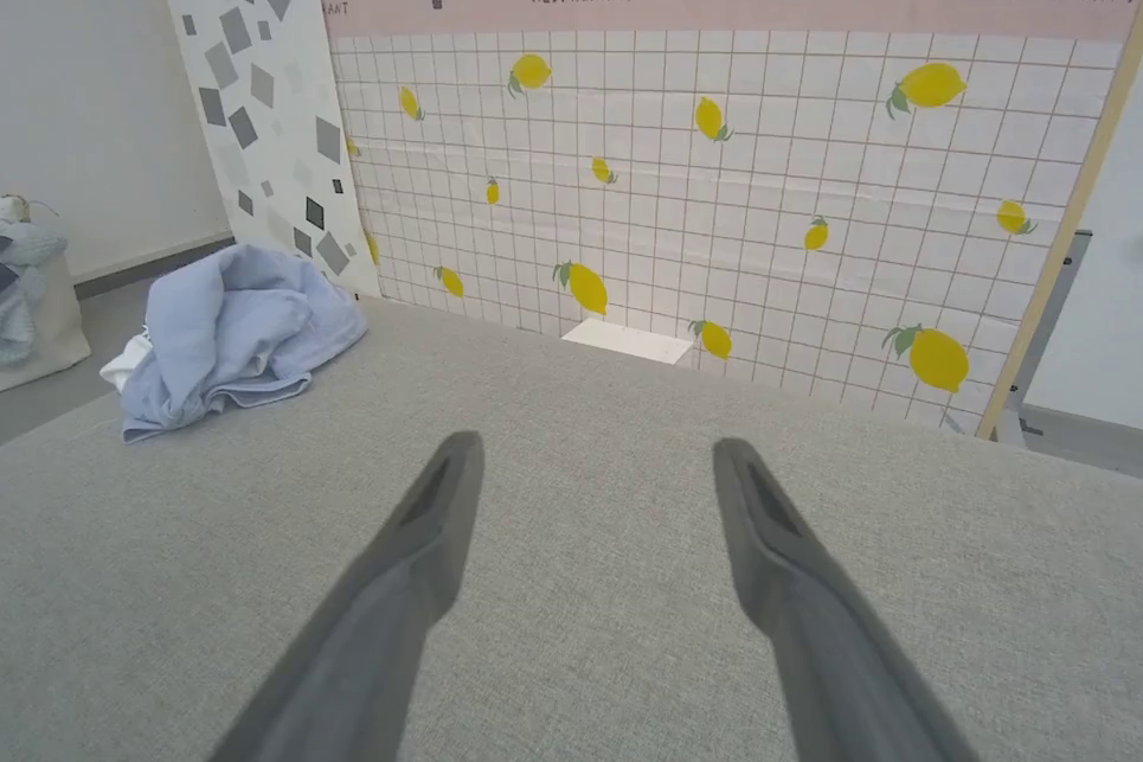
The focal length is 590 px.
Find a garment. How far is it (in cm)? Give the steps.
Position in the image: (228, 334)
Edges: (202, 257), (254, 405)
Apparent span = √((254 − 202)² + (405 − 257)²) = 157 px
Real span ≈ 12.3 cm
Depth = focal length × real span / apparent span = 590 × 12.3 / 157 = 46.2 cm
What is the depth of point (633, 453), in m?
0.39
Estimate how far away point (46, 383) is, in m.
1.26
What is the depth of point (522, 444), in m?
0.40
